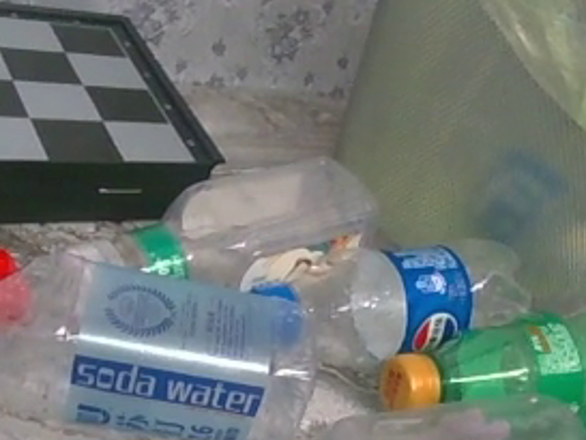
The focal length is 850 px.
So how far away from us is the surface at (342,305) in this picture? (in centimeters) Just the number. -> 41.8
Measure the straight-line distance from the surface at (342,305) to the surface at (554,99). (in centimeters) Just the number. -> 15.1
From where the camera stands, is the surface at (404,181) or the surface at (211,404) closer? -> surface at (211,404)
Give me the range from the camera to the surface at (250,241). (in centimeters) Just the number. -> 41.9
